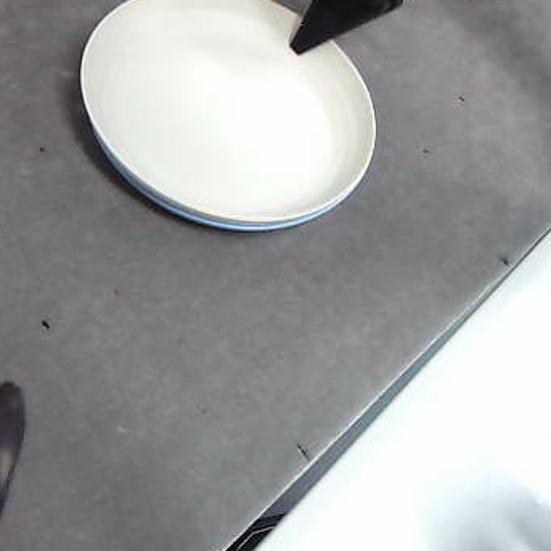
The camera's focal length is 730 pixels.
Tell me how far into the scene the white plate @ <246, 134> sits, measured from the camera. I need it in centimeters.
52

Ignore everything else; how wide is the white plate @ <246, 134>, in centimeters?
20

